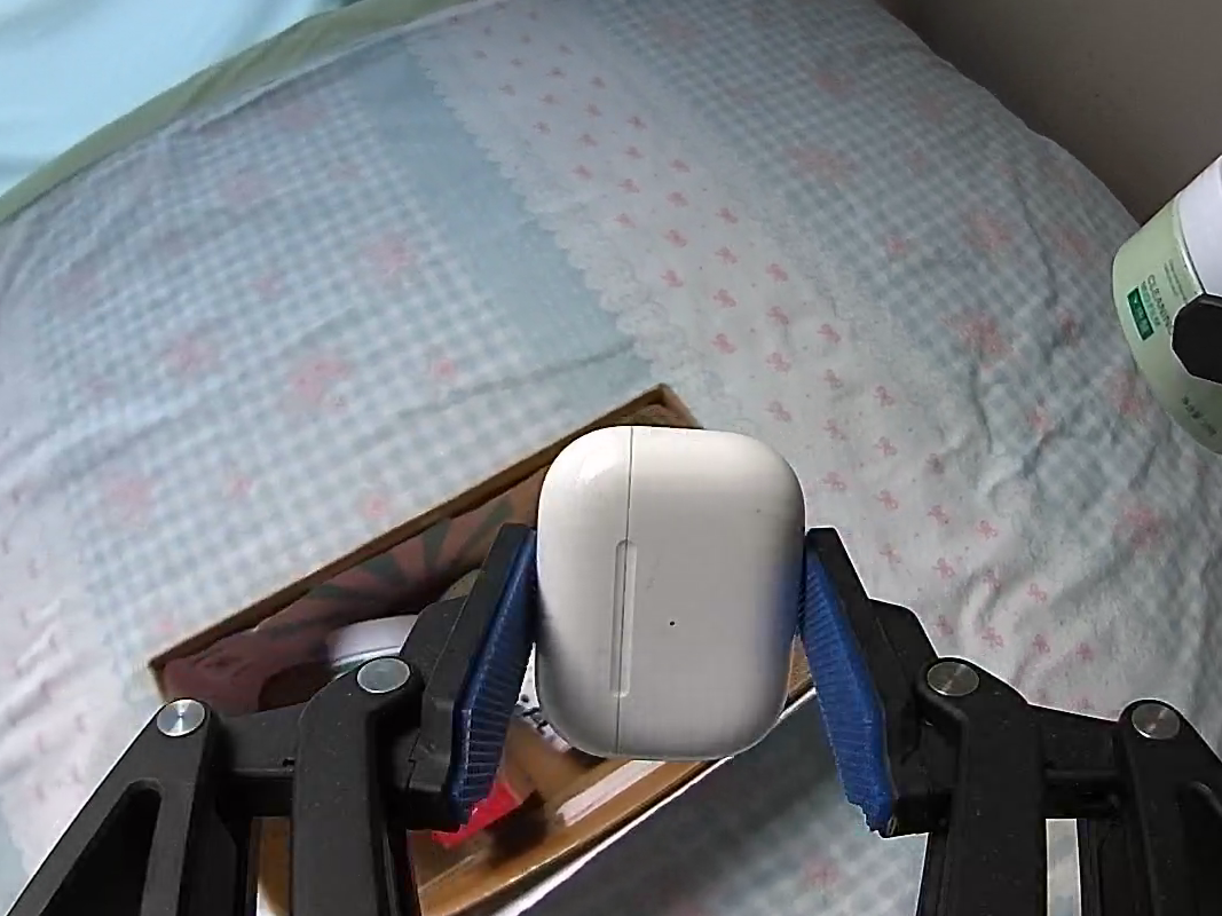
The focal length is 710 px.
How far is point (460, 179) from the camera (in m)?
0.526
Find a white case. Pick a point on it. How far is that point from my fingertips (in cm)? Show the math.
Where the fingertips would meet: pixel (668, 551), depth: about 13.1 cm
White case: pixel (667, 536), depth: about 10.0 cm
Forward = object depth - fingertip depth = 10.0 - 13.1 = -3.1 cm
Right of the fingertips: about 0.0 cm
Down from the fingertips: about -1.0 cm
Straight-line distance = sqrt(forward^2 + right^2 + down^2) = sqrt((-3.1)^2 + 0.0^2 + (-1.0)^2) = 3.3 cm
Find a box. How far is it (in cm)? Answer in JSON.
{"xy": [266, 655], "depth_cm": 30.9}
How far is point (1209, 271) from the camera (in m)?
0.125
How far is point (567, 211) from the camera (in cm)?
52.2
